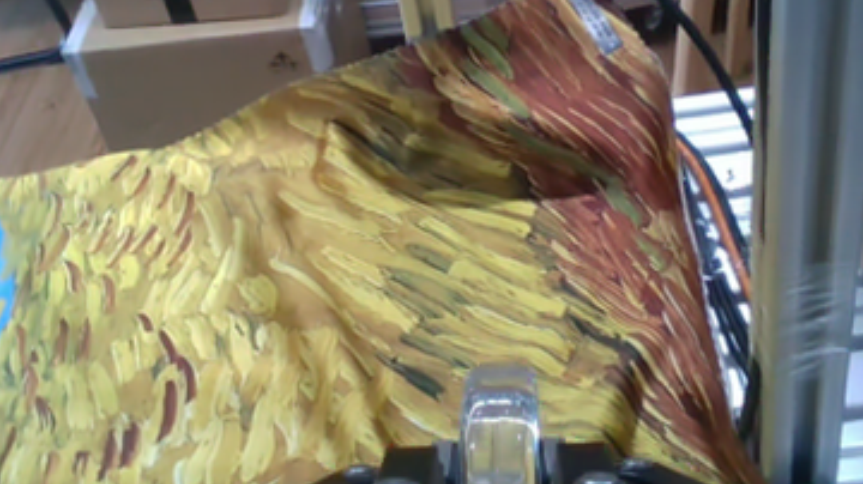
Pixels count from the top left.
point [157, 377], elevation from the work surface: 0.0 cm.
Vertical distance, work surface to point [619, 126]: 3.3 cm.
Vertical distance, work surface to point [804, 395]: 9.9 cm.
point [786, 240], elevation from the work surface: 18.2 cm.
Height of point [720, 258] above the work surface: 0.0 cm.
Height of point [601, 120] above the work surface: 3.6 cm.
